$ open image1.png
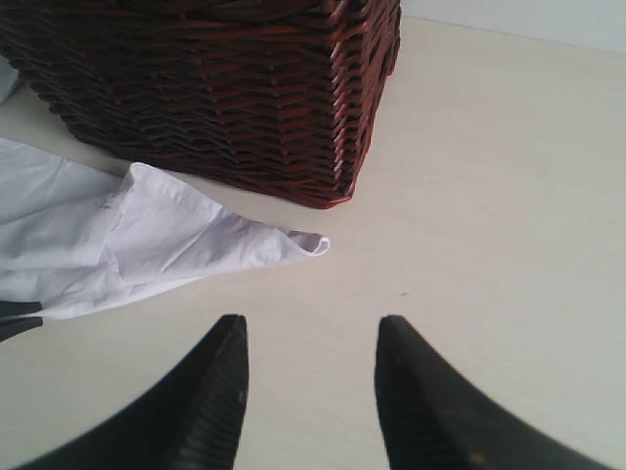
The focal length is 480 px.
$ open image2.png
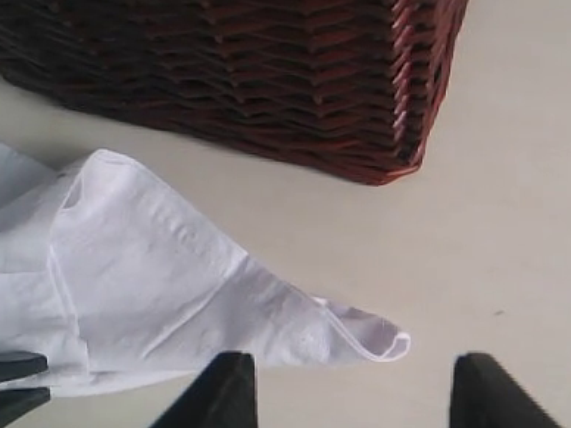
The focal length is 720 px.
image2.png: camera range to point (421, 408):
372 millimetres.
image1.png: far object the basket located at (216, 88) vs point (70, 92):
Point (70, 92).
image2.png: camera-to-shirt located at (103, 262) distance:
432 millimetres.
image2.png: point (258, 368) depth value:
394 millimetres.
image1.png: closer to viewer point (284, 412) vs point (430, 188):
Point (284, 412).
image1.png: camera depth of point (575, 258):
398 millimetres.
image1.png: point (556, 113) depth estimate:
460 millimetres.
